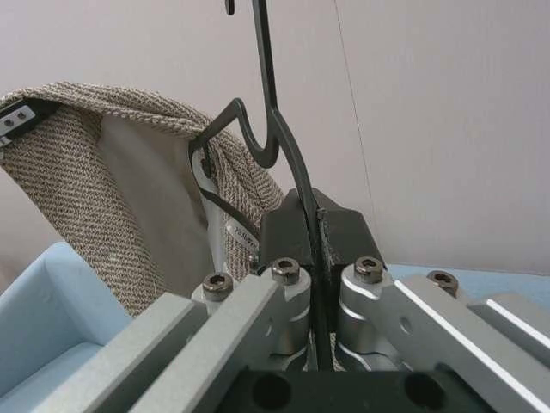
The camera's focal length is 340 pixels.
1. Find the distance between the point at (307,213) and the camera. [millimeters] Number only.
158
